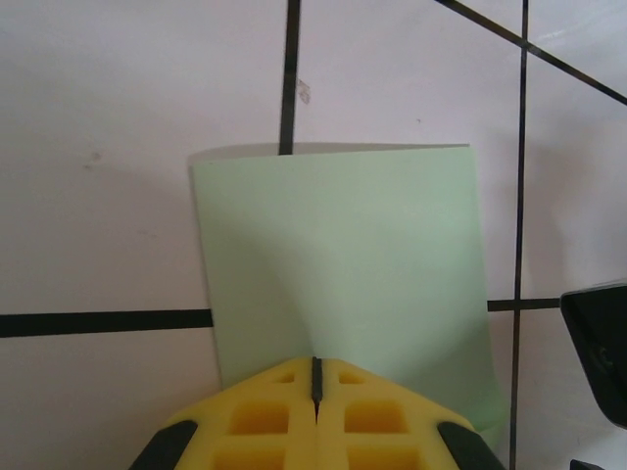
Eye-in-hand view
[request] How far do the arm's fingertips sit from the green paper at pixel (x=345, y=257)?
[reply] 3 centimetres
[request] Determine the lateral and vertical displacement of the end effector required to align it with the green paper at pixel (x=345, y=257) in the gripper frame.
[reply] right 1 centimetre and up 2 centimetres
